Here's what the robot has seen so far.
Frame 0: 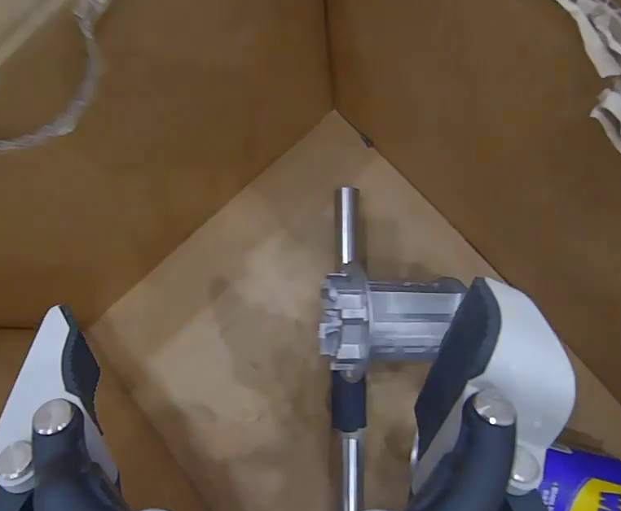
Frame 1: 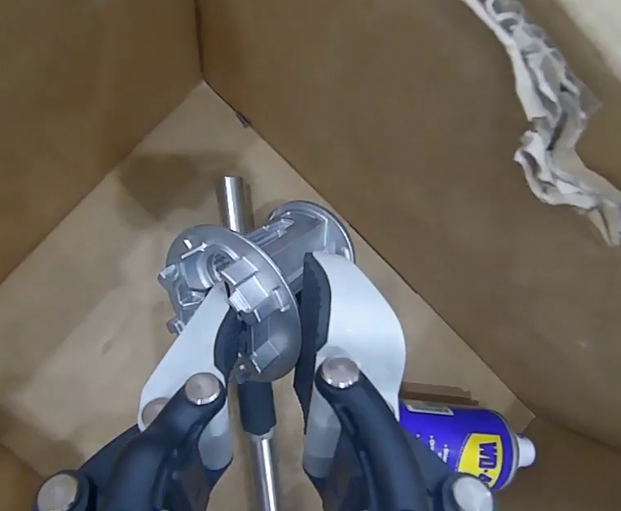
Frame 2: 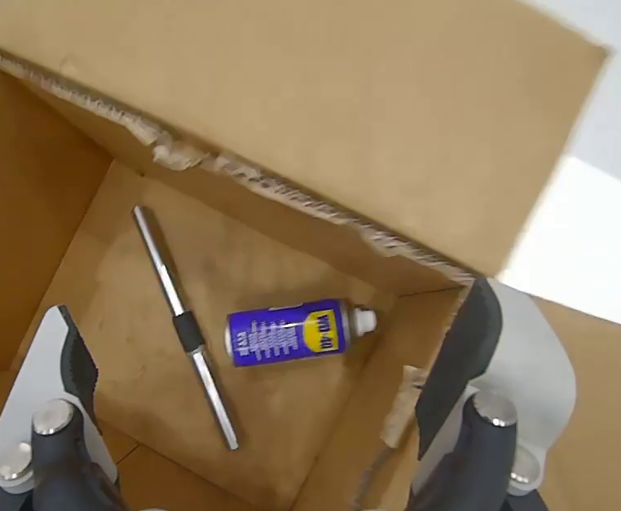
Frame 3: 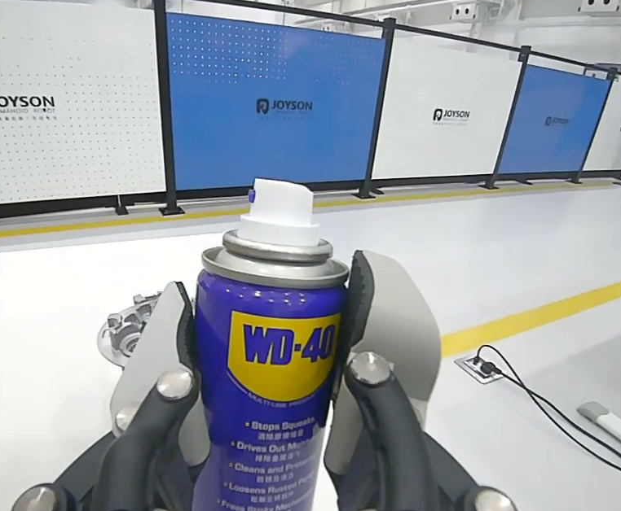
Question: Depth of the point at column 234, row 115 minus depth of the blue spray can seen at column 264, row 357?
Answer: About 224.9 centimeters further away.

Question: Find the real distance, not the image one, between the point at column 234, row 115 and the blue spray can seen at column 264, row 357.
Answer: About 244.2 centimeters apart.

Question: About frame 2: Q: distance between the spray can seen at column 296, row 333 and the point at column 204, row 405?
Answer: Roughly 11.5 centimeters in a straight line.

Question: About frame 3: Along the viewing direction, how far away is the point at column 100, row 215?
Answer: Roughly 207.0 centimeters.

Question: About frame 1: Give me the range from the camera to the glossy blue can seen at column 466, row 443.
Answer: About 19.6 centimeters from the camera.

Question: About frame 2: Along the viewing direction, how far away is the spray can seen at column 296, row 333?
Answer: The spray can seen at column 296, row 333 sits about 29.2 centimeters away.

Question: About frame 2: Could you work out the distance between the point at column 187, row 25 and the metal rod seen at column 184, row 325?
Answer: About 22.1 centimeters apart.

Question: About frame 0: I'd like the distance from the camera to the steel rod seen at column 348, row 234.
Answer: Estimated at 22.8 centimeters.

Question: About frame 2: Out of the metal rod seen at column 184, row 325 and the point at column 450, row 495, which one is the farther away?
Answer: My answer is the metal rod seen at column 184, row 325.

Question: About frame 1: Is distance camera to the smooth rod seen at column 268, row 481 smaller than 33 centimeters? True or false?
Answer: true

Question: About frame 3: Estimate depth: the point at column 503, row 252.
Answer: Roughly 209.3 centimeters.

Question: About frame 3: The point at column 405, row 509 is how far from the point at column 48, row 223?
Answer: Just about 232.7 centimeters.

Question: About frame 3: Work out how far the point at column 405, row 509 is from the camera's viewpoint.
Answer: Roughly 6.3 centimeters.

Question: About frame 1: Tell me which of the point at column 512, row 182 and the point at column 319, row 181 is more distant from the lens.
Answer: That would be the point at column 319, row 181.

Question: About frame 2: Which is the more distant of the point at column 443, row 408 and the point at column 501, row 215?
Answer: Farther: the point at column 501, row 215

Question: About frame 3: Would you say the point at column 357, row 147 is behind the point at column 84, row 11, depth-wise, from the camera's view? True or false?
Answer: true

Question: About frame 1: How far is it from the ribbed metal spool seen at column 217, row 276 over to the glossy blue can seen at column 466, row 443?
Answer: About 15.6 centimeters.

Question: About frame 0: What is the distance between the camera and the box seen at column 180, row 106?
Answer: Depth: 16.7 centimeters.

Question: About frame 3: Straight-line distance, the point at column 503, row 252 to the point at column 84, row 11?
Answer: They're about 239.5 centimeters apart.

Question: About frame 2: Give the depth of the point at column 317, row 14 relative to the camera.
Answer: 19.3 centimeters from the camera.

